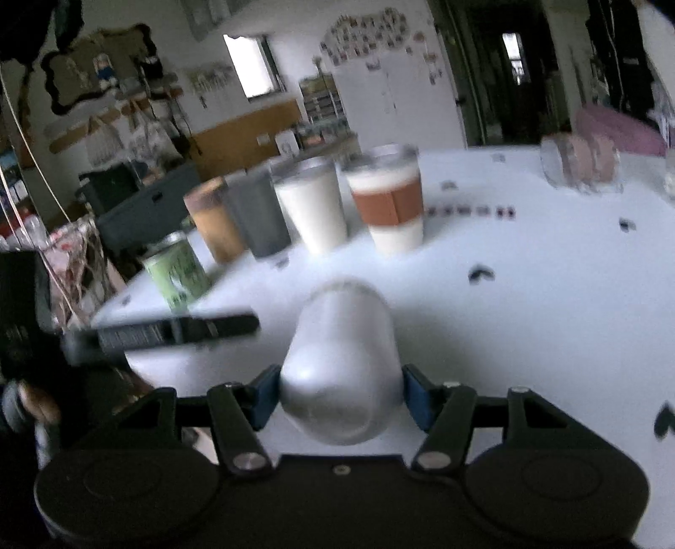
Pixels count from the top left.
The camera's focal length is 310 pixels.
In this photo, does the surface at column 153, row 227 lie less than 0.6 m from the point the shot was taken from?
No.

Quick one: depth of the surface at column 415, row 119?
Approximately 2.49 m.

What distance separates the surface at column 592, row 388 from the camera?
Approximately 0.14 m.

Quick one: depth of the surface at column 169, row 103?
Approximately 1.74 m.

